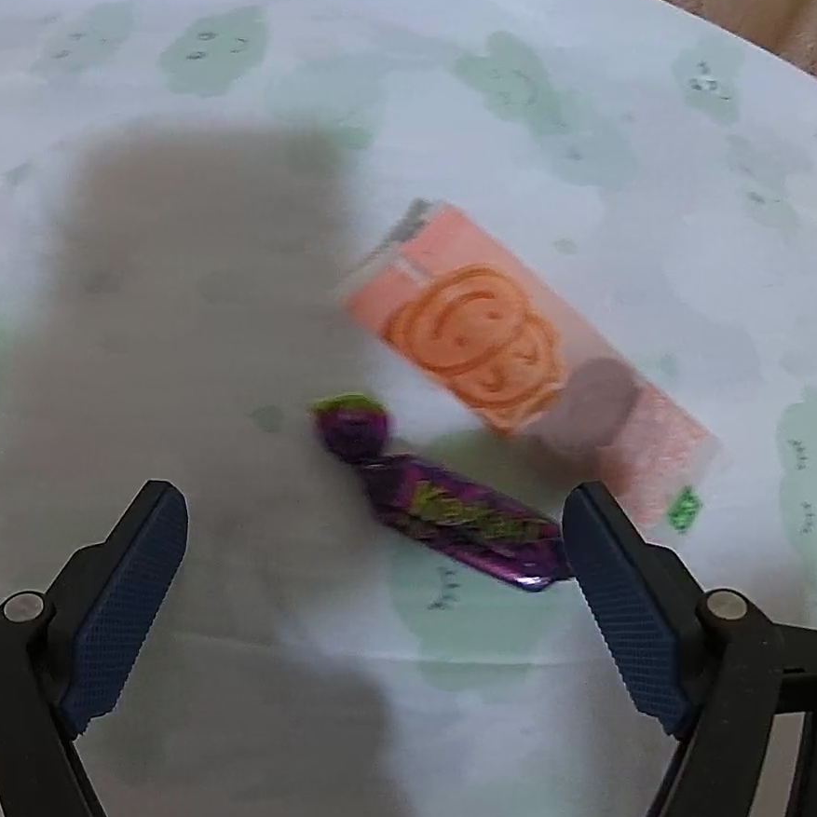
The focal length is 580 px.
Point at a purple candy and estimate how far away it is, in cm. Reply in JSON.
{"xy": [422, 499], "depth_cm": 12.5}
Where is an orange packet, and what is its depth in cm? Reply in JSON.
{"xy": [442, 293], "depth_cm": 15.2}
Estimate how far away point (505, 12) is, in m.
0.238
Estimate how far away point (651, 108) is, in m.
0.227
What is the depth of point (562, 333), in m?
0.146
